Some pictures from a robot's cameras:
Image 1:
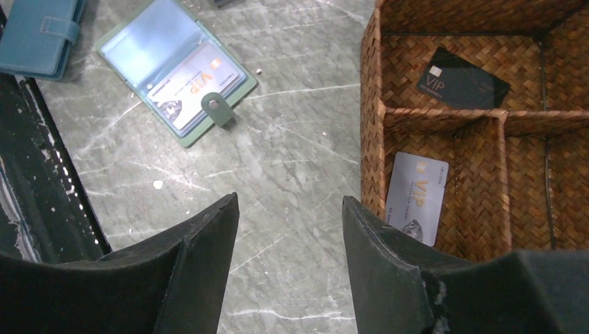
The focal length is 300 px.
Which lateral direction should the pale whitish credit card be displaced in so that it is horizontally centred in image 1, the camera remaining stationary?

right

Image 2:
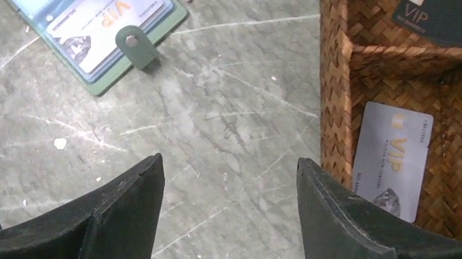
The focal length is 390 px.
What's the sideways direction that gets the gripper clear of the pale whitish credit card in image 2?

right

